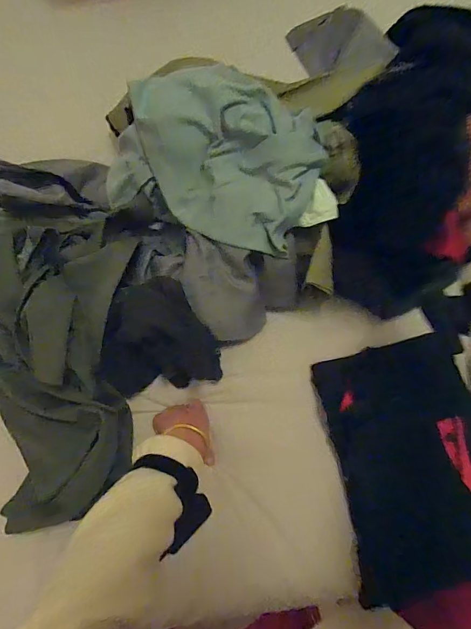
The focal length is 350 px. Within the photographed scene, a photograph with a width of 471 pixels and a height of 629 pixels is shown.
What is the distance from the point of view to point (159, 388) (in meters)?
0.553

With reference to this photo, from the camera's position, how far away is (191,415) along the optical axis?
55.7cm

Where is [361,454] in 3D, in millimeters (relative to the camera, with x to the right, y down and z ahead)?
(191, 212, 538)

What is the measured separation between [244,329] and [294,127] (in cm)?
29.4

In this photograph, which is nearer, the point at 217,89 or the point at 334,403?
the point at 217,89

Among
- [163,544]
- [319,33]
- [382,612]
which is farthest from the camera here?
[319,33]

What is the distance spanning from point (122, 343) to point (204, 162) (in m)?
0.286

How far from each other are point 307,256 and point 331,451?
294mm

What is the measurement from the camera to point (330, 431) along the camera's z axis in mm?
542

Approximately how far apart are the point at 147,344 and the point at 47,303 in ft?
0.465

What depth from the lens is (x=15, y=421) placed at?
494 millimetres

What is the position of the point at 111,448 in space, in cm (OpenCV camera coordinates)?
(-17.0, 18.4, 48.7)

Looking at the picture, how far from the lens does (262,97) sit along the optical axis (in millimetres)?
492

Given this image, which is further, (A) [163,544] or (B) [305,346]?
(B) [305,346]

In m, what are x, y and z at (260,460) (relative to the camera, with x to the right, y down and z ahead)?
(0.037, 0.220, 0.533)

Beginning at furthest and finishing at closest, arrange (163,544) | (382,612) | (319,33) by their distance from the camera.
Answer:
(319,33) > (382,612) > (163,544)

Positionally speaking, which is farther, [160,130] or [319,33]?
[319,33]

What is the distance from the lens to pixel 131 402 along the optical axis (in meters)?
0.533

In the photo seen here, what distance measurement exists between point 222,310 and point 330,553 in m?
0.366

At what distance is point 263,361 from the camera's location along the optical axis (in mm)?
559

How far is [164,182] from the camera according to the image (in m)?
0.535

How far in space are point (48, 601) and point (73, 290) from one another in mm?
341

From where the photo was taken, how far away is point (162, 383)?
0.555 metres
